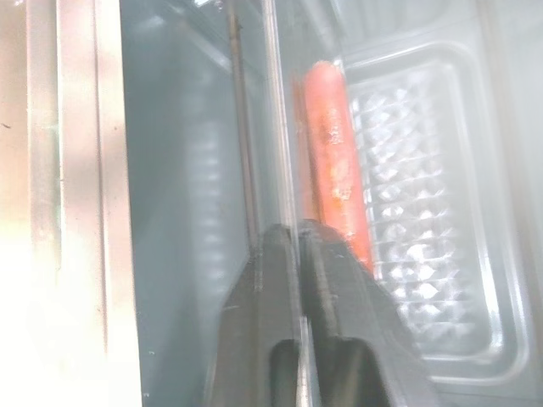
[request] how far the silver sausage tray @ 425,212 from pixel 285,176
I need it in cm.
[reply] approximately 22.2 cm
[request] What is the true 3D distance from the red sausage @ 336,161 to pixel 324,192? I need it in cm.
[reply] approximately 1.2 cm
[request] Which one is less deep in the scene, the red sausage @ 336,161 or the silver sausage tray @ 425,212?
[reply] the red sausage
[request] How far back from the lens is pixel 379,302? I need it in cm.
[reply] approximately 6.4 cm
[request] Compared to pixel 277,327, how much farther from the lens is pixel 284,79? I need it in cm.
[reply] approximately 3.9 cm
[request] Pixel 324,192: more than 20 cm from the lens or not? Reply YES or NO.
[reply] NO
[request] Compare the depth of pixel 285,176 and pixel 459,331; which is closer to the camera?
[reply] pixel 285,176
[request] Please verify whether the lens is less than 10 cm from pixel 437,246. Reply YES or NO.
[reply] NO
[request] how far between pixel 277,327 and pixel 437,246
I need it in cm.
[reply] approximately 24.4 cm
